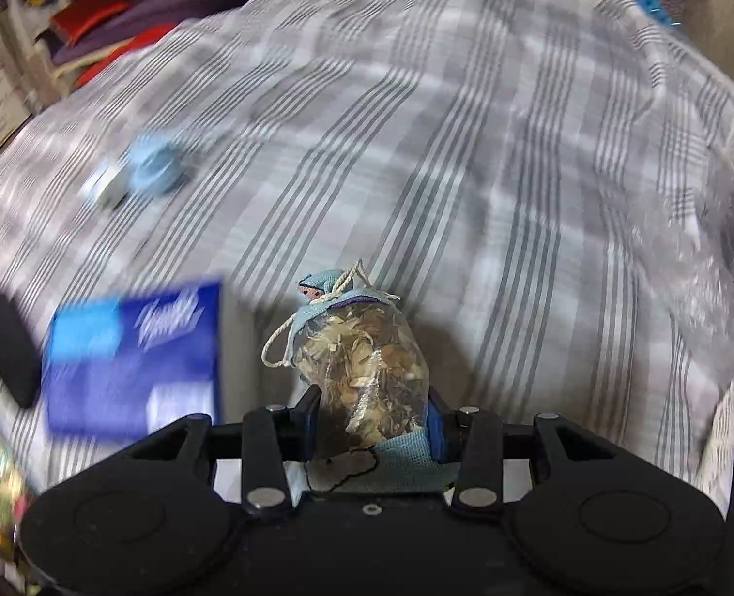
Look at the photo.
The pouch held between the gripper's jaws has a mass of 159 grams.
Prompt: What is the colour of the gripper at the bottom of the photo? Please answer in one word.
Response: Black

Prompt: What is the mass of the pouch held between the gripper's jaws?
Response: The pouch has a mass of 159 grams.

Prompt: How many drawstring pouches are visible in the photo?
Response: Only one

Prompt: Compare the plaid bedsheet at pixel 486,180 with the surface at 452,424: which one is closer to the camera?
Response: The surface at 452,424

Prompt: How far is the dried-herb sachet at pixel 365,359 from where the picture was taken? A rough figure will do.
Response: 0.13 m

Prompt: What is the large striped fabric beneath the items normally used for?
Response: Covering a bed

Prompt: So how far away from us is the surface at 150,282 in this picture? A rough figure will do.
Response: 0.26 m

Prompt: Estimate the true distance between the surface at 110,332 and the surface at 266,231. A rough figure will do.
Response: 0.14 m

